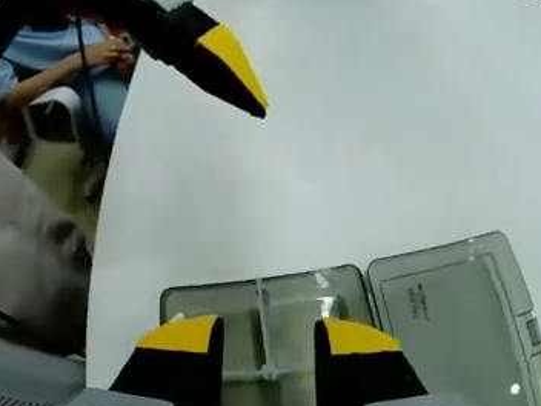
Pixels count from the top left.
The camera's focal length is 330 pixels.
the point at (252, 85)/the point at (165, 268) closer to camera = point at (252, 85)
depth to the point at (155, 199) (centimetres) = 27.1
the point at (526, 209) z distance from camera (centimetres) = 23.5
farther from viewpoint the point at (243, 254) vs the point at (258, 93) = point at (243, 254)
